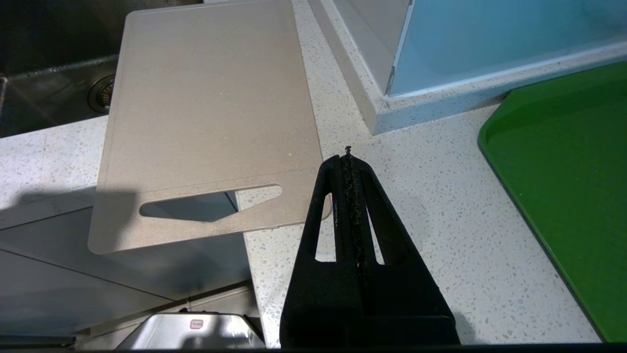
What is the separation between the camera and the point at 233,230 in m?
0.315

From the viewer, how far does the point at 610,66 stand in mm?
376

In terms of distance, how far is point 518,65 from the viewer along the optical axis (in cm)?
34.9

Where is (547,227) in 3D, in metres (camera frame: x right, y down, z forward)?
(0.231, 0.049, 0.311)

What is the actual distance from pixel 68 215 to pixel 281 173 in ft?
0.898

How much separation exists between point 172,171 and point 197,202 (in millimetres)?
46

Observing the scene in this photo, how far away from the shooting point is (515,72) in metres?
0.352

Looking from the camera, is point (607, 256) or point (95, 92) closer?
point (607, 256)

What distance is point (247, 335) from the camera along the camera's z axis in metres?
0.823

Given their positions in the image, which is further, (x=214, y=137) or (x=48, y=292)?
(x=48, y=292)

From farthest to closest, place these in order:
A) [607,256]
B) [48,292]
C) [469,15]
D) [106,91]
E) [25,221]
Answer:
[106,91] → [48,292] → [25,221] → [607,256] → [469,15]

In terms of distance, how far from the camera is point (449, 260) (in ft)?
0.973

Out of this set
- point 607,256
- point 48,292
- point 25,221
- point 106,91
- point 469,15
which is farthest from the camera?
point 106,91

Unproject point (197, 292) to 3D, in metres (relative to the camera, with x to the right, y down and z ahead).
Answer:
(-0.359, 0.347, 0.955)

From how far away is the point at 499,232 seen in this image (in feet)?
1.012

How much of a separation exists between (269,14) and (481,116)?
320 millimetres

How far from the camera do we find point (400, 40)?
26.8 centimetres

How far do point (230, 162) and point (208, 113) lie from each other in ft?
0.250

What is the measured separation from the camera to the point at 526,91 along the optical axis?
35.5cm

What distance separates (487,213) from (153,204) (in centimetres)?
34.7

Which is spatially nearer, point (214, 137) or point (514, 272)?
point (514, 272)

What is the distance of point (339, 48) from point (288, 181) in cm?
17.3

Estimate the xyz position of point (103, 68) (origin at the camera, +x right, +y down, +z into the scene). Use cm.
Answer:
(-48.9, -25.3, 72.0)
